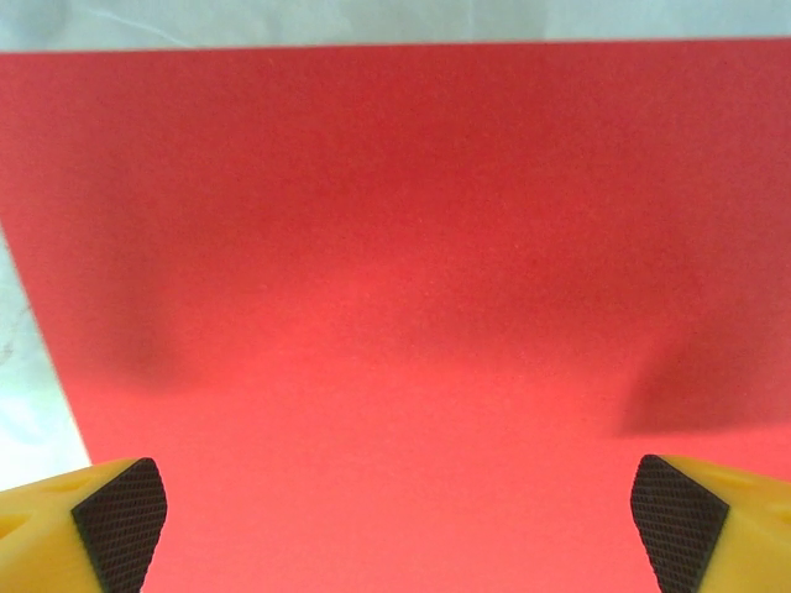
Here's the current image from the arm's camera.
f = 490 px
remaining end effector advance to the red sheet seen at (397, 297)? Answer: 0.6 in
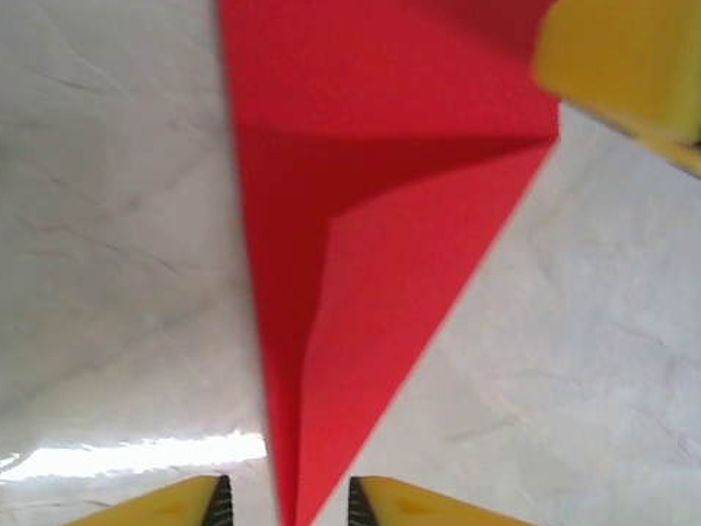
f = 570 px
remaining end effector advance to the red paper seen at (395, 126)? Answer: 3.0 in
